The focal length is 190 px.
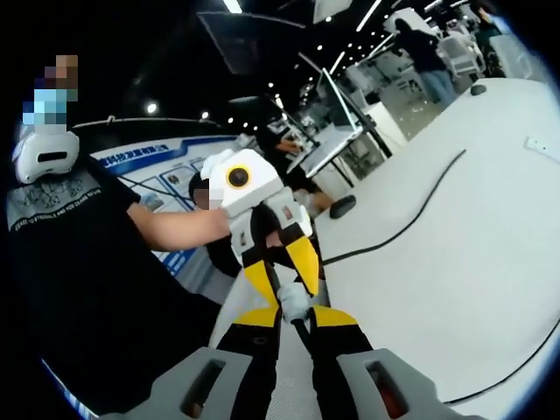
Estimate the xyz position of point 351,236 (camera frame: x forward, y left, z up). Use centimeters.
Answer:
(44.6, -15.9, -4.9)

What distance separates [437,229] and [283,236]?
282 millimetres

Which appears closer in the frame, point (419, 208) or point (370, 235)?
point (419, 208)

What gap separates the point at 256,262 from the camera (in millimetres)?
165

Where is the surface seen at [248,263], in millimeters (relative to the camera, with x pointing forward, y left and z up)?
(168, 37, -44)

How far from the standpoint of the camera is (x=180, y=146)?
2.329 metres

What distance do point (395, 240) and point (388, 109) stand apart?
4511mm

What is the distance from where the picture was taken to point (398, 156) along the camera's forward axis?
536 millimetres

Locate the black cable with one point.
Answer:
(304, 332)

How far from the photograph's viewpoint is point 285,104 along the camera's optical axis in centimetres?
417.3

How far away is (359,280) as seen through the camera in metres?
0.322

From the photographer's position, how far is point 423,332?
0.157m

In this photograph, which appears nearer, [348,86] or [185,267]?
[185,267]

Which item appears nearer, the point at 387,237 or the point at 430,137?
the point at 387,237

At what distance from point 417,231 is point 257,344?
1.136 feet

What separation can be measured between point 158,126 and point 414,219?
319.1cm

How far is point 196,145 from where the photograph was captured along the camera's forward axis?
8.761ft

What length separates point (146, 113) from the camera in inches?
69.73
